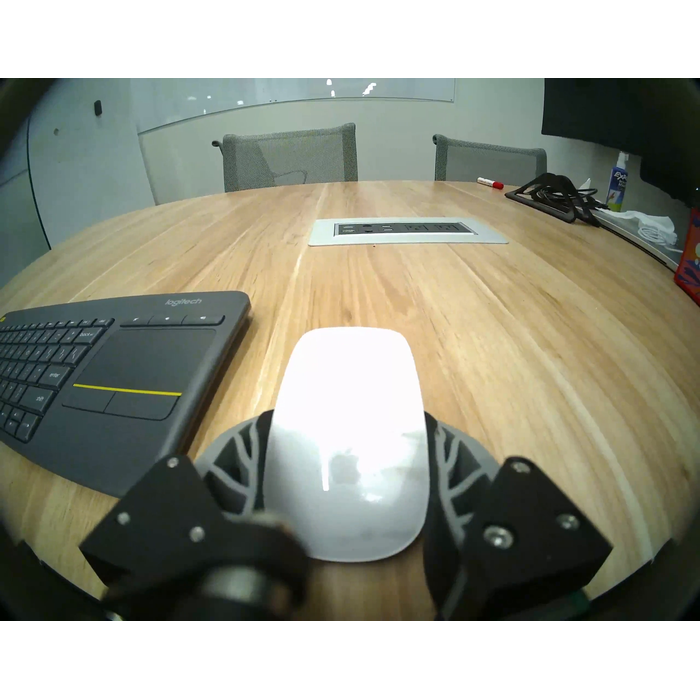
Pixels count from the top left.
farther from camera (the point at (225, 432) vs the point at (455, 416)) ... the point at (455, 416)
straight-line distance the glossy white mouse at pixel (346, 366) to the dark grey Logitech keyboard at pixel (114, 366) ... 12.9 centimetres
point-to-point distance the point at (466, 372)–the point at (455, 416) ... 3.2 centimetres
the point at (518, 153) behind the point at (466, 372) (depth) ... 66.8 centimetres
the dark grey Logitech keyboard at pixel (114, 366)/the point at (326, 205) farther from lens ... the point at (326, 205)
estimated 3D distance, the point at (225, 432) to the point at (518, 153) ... 120.8 centimetres
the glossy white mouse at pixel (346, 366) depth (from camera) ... 12.5 centimetres
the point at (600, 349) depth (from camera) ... 15.0 centimetres
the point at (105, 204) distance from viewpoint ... 159.5 centimetres
